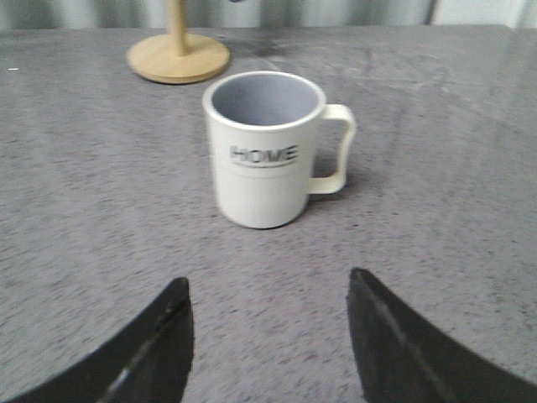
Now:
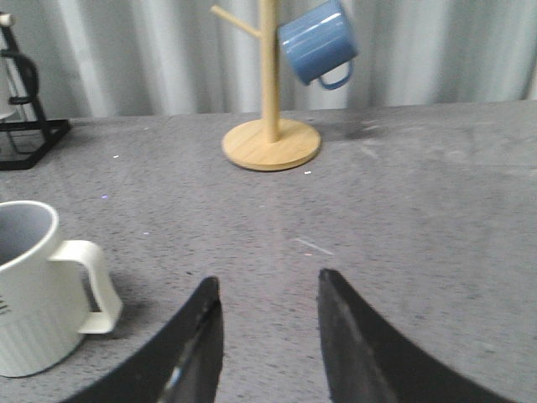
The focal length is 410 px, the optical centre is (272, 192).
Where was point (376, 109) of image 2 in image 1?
[286, 29]
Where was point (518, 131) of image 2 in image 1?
[410, 51]
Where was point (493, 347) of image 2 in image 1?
[356, 220]
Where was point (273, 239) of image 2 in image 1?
[176, 145]
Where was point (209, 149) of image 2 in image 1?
[115, 62]
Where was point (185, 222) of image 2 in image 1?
[88, 131]
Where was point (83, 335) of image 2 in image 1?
out of view
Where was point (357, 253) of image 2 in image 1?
hidden
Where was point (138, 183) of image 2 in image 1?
[38, 95]
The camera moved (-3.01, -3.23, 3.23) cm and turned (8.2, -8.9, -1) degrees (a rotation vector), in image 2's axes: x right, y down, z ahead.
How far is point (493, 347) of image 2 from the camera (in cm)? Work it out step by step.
Match in image 1: (356, 220)
Lens distortion: small
Without the rotation = (356, 220) rotated by (-8.2, 8.9, 1) degrees = (427, 285)
Shift in x = 427 − 493 = -66 px
Pixels from centre = 427 − 272 = 155 px
Depth = (focal length × move right − pixels from centre × move ahead) / shift = (410 × (-3.01) − 155 × 3.23) / (-66) = (-1234.1 − 500.65) / (-66) = -1734.75 / (-66) = 26.3 cm
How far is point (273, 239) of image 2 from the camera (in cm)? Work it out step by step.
Match in image 1: (176, 145)
Lens distortion: small
Without the rotation = (176, 145) rotated by (-8.2, 8.9, 1) degrees = (242, 203)
Shift in y = 203 − 239 = -36 px
Pixels from centre = 203 − 192 = 11 px
Depth = (focal length × move down − pixels from centre × move ahead) / shift = (410 × (-3.23) − 11 × 3.23) / (-36) = (-1324.3 − 35.53) / (-36) = -1359.83 / (-36) = 37.8 cm
